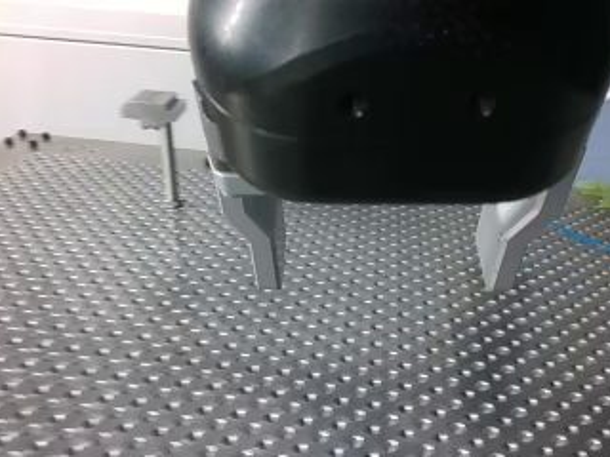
The surface at (521,294) appears at a camera distance of 18.5 inches.
The real-world distance between the surface at (477,311) and the surface at (517,404) is approximately 3.9 inches.
The actual distance between the surface at (21,56) and the surface at (517,379) is close to 45.7 inches.
